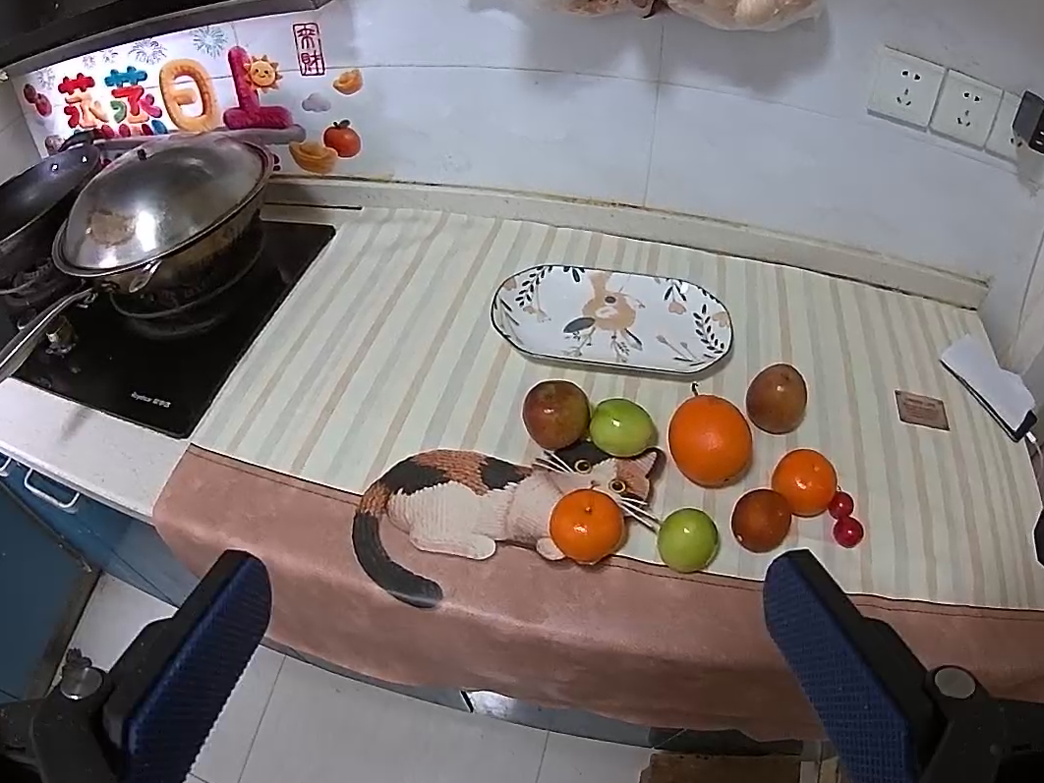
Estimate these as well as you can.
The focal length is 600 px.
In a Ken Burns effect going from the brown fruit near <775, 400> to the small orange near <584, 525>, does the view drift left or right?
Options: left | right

left

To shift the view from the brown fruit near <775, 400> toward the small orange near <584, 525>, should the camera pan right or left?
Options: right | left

left

